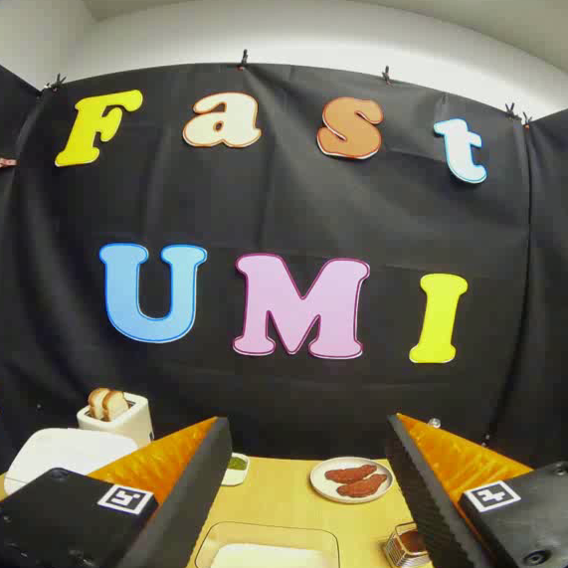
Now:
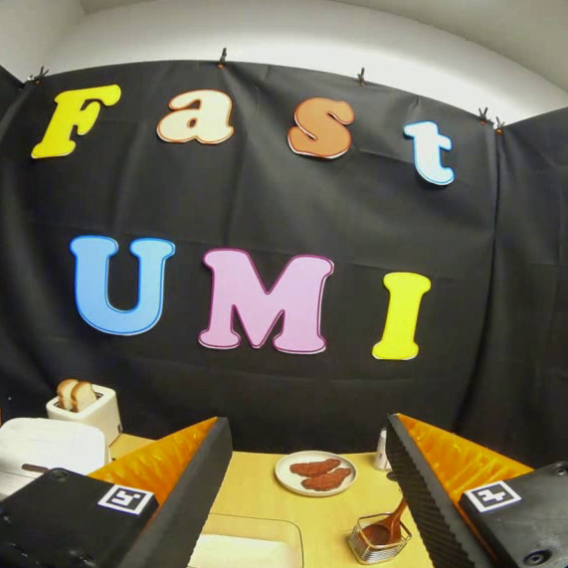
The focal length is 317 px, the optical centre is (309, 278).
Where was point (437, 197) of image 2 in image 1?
[470, 196]
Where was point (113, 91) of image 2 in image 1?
[135, 96]
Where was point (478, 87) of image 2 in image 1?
[504, 82]
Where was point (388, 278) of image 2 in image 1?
[424, 279]
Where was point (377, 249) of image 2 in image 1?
[412, 250]
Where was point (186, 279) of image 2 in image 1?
[219, 285]
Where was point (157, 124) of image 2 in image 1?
[182, 129]
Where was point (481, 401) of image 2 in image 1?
[518, 403]
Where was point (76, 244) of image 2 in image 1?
[105, 252]
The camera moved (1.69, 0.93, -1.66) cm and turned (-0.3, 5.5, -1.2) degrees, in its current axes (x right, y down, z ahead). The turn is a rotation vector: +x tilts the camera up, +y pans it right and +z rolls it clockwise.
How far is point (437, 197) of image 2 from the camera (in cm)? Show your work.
In image 1: (470, 196)
Lens distortion: too large to triangulate
Depth ~ 98.4 cm
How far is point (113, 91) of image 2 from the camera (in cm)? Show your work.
In image 1: (135, 96)
Lens distortion: too large to triangulate
Depth ~ 74.2 cm
